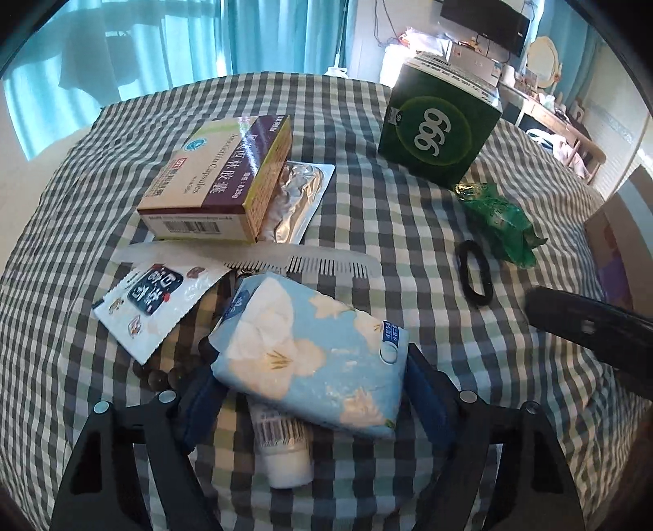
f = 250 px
- How far does the point at [116, 276] lie from the point of view of this shot? A rough figure will do.
- 5 in
- Which is closer to where the photo was taken from, the point at [253, 199] or the point at [151, 104]?
- the point at [253, 199]
- Could you estimate how far the point at [497, 415] is from the camera? A rough figure will do.
- 2 in
- What depth would a depth sensor at the camera report for the point at [415, 224]? A rough figure will do.
- 6 in
- Give the depth of the point at [187, 405] relative to the camera. A rough figure will do.
- 3 in
- Give an estimate of the distance between the point at [497, 415] and the point at [415, 224]. A rough figure will do.
- 5 in
- How far is it from the point at [187, 405] over to the point at [151, 104]? A rough figure will do.
- 15 in
- Next, the distance between the point at [363, 73] and the point at [116, 276]. A rough figure will do.
- 77 in
